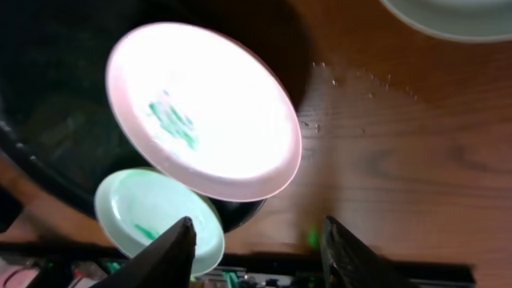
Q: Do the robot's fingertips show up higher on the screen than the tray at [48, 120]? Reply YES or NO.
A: NO
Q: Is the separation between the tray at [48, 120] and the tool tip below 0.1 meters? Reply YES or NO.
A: NO
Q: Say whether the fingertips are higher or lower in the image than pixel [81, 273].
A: Higher
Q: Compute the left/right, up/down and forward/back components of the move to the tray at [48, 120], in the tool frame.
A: 0.248 meters to the left, 0.032 meters down, 0.218 meters forward
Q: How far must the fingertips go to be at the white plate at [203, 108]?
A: 0.175 meters
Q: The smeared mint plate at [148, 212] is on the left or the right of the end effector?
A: Left
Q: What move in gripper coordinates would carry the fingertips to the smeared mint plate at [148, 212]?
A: 0.148 meters to the left, 0.166 meters down, 0.214 meters forward
